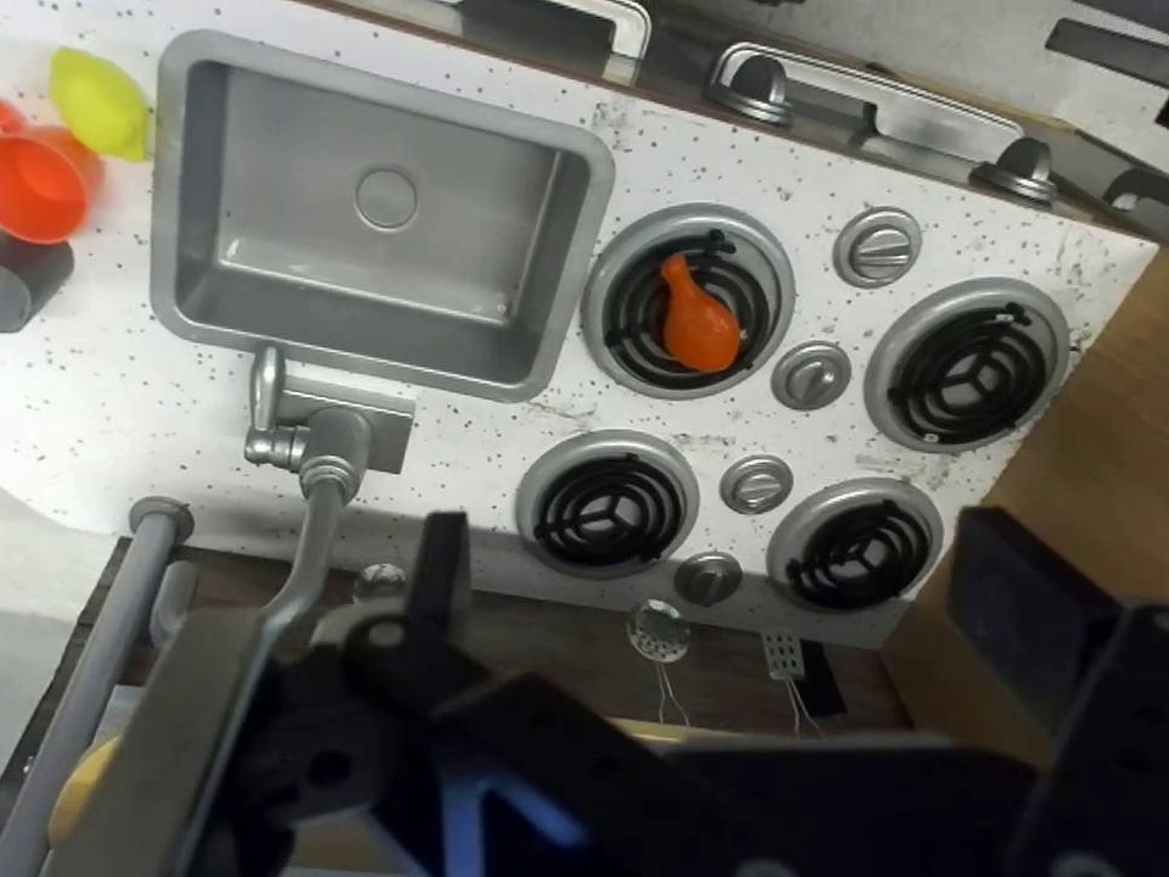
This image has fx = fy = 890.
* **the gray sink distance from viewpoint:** 0.505 meters
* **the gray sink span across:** 0.247 meters
